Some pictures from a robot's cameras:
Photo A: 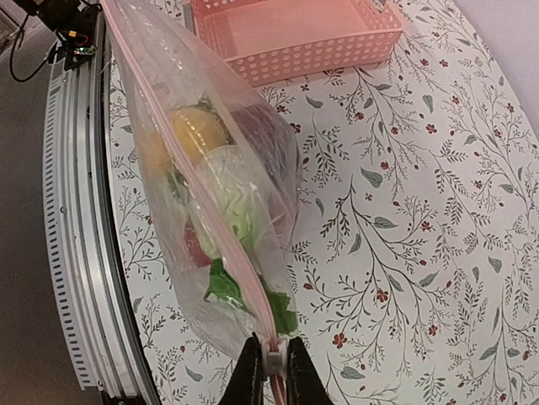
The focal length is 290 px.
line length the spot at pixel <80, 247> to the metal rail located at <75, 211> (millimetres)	58
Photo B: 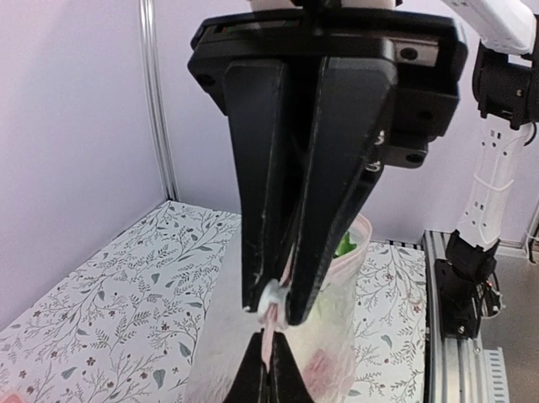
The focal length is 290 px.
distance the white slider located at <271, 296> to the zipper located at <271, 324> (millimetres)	10
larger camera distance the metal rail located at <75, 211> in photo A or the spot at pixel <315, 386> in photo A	metal rail located at <75, 211> in photo A
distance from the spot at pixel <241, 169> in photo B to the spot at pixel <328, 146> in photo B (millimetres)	27
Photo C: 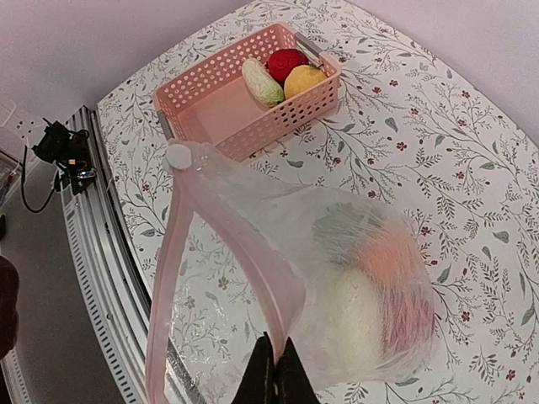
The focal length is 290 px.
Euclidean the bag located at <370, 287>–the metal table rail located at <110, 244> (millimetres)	455
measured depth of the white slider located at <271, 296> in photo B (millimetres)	86
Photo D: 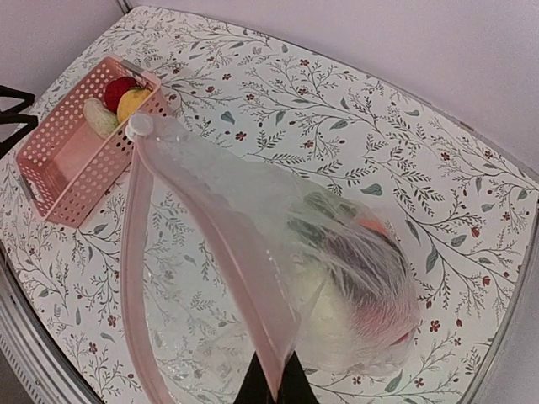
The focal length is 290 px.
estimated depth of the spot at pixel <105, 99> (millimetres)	448
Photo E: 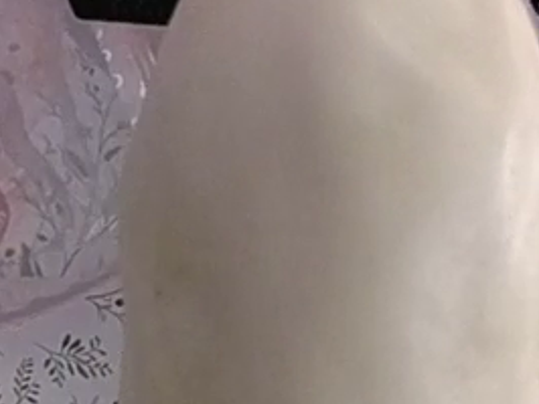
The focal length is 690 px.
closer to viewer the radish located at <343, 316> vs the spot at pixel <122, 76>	radish located at <343, 316>
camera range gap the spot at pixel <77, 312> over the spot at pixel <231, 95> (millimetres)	385
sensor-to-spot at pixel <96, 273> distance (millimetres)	476
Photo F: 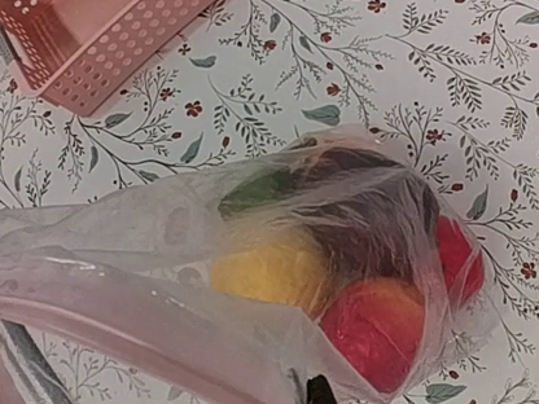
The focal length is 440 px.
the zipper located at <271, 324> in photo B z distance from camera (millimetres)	86
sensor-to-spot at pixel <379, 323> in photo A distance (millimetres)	315
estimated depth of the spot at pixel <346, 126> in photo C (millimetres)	459
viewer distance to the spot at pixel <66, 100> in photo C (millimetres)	650
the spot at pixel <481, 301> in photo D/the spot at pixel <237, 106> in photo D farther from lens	spot at pixel <237, 106> in photo D
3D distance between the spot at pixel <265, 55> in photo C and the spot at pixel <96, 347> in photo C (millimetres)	659
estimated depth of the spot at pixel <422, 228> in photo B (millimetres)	629
